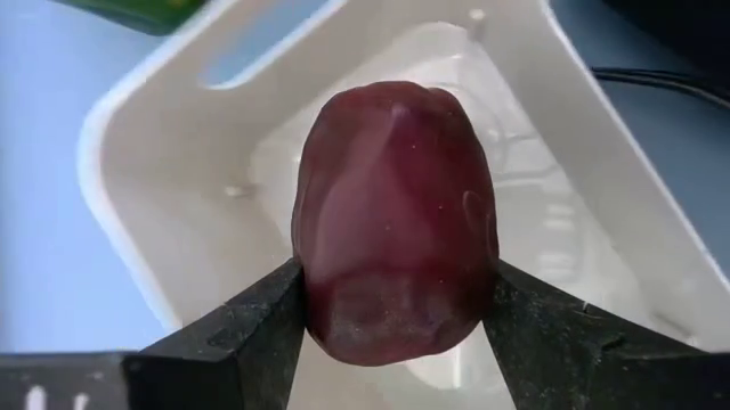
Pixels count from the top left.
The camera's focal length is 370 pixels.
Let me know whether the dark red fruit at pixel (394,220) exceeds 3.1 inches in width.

No.

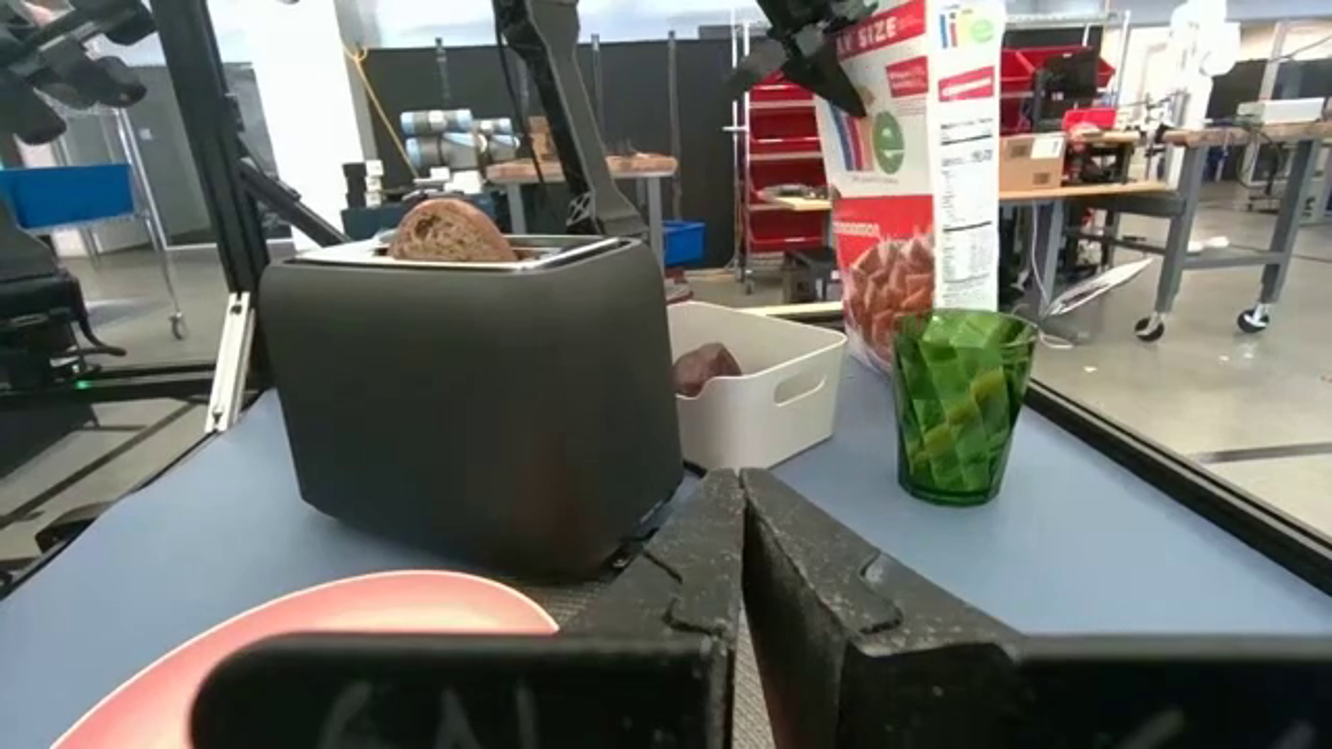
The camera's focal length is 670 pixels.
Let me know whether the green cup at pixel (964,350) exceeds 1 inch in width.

Yes.

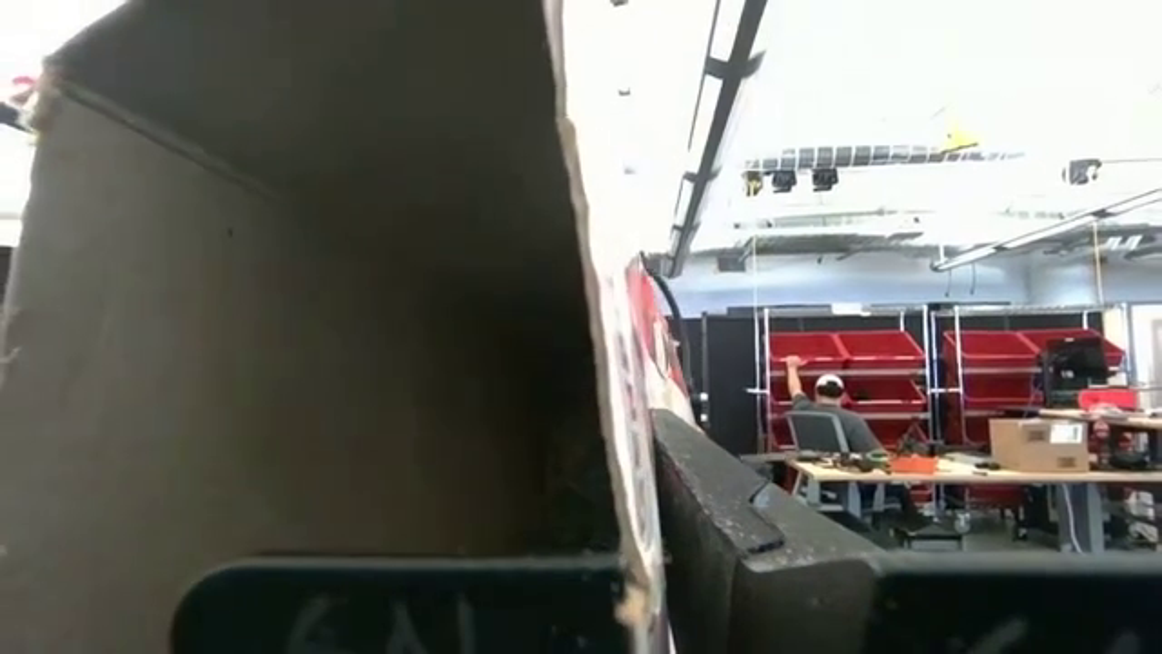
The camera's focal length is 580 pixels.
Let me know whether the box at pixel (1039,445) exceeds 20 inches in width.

No.

